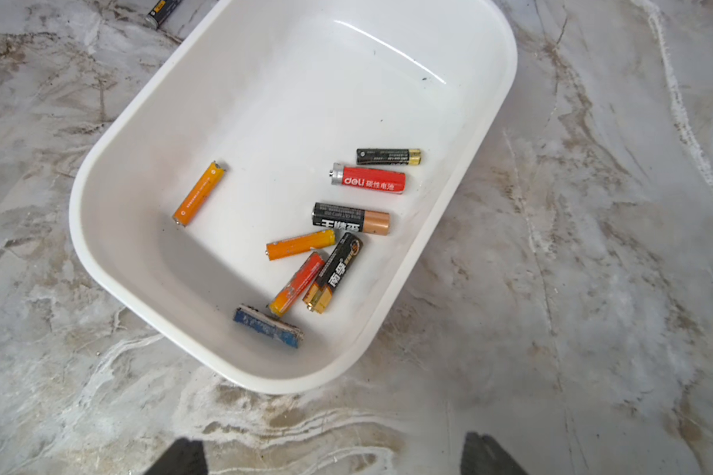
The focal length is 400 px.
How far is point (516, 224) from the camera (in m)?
0.268
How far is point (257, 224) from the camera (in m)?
0.257
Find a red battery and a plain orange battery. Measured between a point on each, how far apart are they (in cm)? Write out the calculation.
Red battery: pixel (372, 179), depth ~ 25.9 cm
Plain orange battery: pixel (303, 280), depth ~ 24.0 cm
Gap across the image ~ 7.4 cm
Depth gap = 25.9 - 24.0 = 1.9 cm
Straight-line distance = sqrt(gap across the image**2 + depth gap**2) = sqrt(7.4**2 + 1.9**2) = 7.6 cm
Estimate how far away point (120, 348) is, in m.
0.236
